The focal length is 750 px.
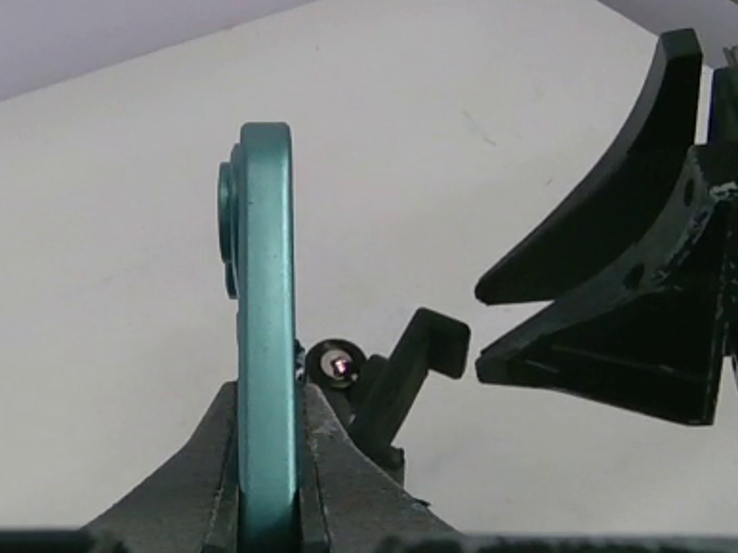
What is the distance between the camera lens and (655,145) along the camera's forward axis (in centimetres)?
26.6

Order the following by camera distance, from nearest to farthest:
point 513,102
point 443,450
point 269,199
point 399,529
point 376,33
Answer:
1. point 399,529
2. point 269,199
3. point 443,450
4. point 513,102
5. point 376,33

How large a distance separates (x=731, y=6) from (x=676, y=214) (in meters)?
0.727

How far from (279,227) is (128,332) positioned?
0.442 meters

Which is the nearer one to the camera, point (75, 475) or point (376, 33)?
point (75, 475)

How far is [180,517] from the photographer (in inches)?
3.06

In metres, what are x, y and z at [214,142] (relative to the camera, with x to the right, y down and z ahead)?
(-0.139, -0.120, 0.665)

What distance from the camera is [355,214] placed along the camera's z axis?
62.4cm

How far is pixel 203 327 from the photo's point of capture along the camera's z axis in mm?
529

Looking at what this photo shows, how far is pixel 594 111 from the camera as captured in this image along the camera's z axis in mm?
754

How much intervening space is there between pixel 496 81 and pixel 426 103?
85mm

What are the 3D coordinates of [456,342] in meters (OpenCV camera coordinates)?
(0.035, 0.027, 0.308)

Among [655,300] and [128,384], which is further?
[128,384]

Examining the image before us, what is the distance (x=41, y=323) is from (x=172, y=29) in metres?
0.367

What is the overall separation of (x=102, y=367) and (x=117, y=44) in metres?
0.369

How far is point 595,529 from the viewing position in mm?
467

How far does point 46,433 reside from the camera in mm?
458

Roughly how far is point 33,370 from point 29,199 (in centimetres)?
17.3

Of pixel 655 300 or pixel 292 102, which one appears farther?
pixel 292 102

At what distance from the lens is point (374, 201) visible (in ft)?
2.090

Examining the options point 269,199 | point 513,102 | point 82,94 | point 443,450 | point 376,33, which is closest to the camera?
point 269,199

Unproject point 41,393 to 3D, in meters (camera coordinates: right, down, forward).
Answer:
(-0.219, 0.078, 0.477)

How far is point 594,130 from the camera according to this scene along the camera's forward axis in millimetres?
733
